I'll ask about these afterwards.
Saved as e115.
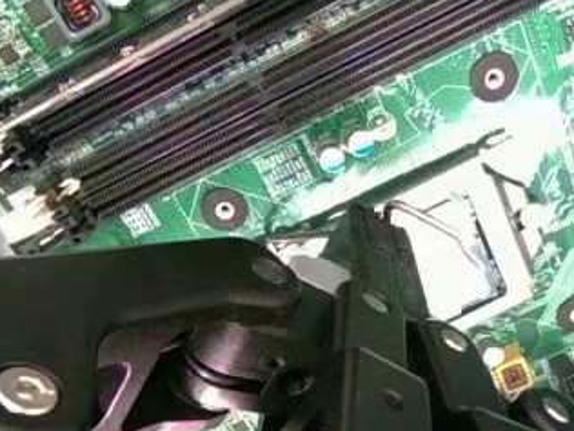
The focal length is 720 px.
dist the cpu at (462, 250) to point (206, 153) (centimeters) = 7.1
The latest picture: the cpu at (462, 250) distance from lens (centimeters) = 18.9
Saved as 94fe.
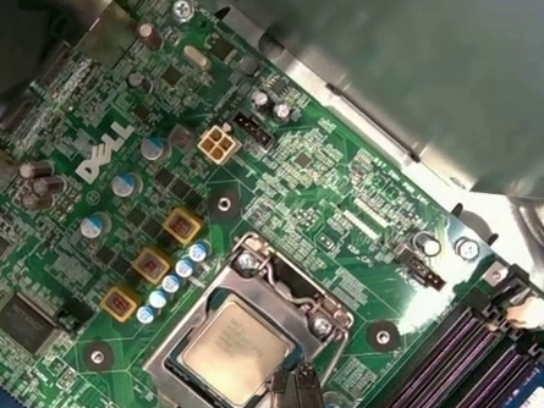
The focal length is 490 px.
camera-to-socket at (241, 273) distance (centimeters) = 17.3
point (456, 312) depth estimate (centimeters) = 17.1
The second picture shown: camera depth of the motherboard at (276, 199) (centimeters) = 17.3
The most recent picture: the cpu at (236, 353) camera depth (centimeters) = 17.1
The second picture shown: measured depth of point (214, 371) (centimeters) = 17.2
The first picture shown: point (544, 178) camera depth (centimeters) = 18.8
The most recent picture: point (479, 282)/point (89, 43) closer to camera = point (89, 43)
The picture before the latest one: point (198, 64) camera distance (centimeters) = 16.8
